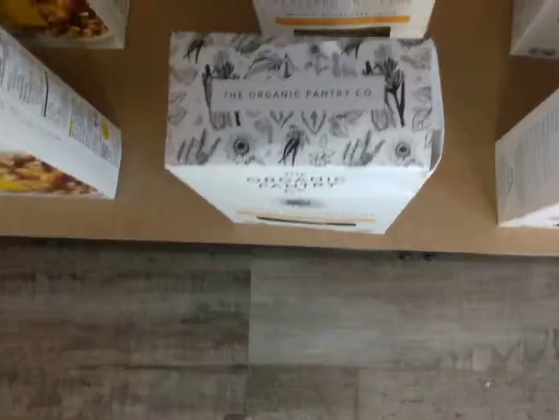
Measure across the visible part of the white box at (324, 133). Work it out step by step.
Actual size ≈ 12.2 cm
Opposite edges: (168, 127), (442, 138)
Size in the image = sqrt((442 - 168)^2 + (138 - 127)^2) = 274 px
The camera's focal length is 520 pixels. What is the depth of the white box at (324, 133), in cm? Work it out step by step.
Distance = focal length * actual size / size in the image = 520 * 12.2 / 274 = 23.2 cm
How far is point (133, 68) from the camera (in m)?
0.441
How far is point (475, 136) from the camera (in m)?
0.414
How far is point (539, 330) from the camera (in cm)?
45.5
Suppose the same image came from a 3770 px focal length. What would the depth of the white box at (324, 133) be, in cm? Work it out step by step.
Distance = focal length * actual size / size in the image = 3770 * 12.2 / 274 = 167.9 cm
